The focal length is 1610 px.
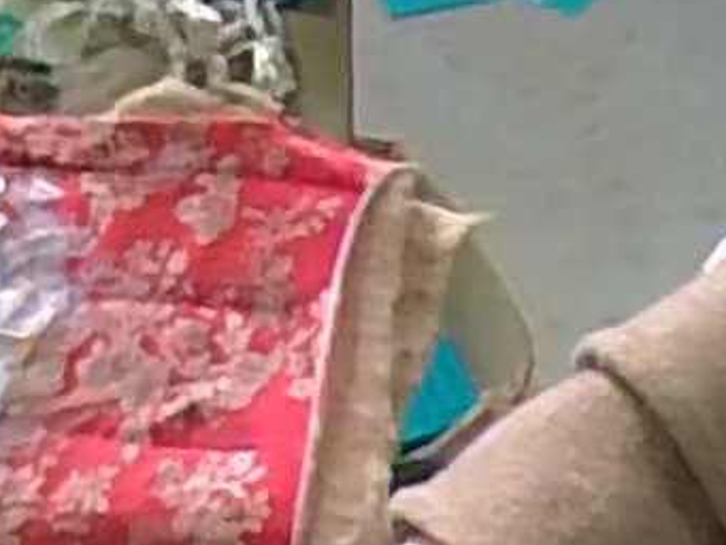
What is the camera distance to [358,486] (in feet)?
1.399

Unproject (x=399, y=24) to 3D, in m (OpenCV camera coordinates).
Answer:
(0.038, -0.254, 1.666)

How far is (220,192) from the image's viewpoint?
49.9cm

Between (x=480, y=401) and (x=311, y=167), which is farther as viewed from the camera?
(x=480, y=401)

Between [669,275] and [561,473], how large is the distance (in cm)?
122.8

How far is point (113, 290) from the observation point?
48.2cm

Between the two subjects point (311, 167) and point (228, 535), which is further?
point (311, 167)

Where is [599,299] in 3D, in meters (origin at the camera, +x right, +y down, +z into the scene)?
(0.218, 0.025, 1.477)

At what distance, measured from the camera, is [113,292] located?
1.580ft

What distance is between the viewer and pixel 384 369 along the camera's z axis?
1.508ft

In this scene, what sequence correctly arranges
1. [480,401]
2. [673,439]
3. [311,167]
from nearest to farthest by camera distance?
[673,439] < [311,167] < [480,401]

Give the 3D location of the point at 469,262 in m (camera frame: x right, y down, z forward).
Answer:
(0.068, -0.006, 1.031)

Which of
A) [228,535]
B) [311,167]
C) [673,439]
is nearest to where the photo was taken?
[673,439]

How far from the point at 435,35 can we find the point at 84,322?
48.49 inches

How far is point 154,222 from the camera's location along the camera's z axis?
1.620 ft

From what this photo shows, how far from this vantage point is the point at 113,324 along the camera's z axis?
47.3cm

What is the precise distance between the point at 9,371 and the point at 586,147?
106.3cm

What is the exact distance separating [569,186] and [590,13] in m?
0.349

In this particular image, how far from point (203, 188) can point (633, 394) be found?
0.789ft

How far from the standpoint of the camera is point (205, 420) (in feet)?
1.470

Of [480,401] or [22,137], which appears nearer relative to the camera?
[22,137]

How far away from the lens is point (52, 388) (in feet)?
1.505

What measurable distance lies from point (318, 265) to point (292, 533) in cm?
9.4
